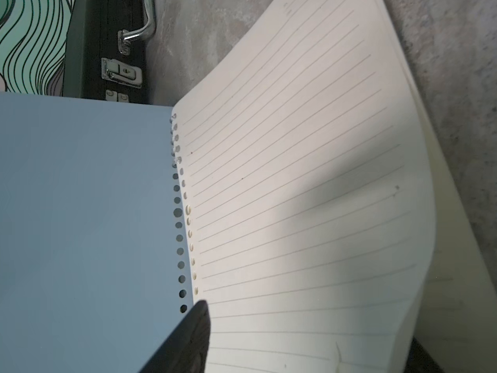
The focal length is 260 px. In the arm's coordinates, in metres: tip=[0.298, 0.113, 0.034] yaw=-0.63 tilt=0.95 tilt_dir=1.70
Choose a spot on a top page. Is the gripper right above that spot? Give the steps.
Top page: pixel (301, 198)
Spot straight below the gripper: (335, 299)
Gap right in the picture ≈ -0.015 m
Gap up in the picture ≈ 0.041 m
Picture right, in the arm's axes = (cos(yaw), sin(yaw)) = (cos(-0.63), sin(-0.63)) = (0.808, -0.589)
Picture up, in the arm's axes = (-sin(yaw), cos(yaw)) = (0.589, 0.808)
Move = gap right × picture right + gap up × picture up = -0.015 × (0.808, -0.589) + 0.041 × (0.589, 0.808) = (0.012, 0.042) m
Goal = tip + move = (0.298, 0.113) + (0.012, 0.042) = (0.310, 0.155) m
Distance to move = √(0.012² + 0.042²) = 0.044 m
Lined up (within 0.02 m)? 0.044 ≥ 0.02, so no
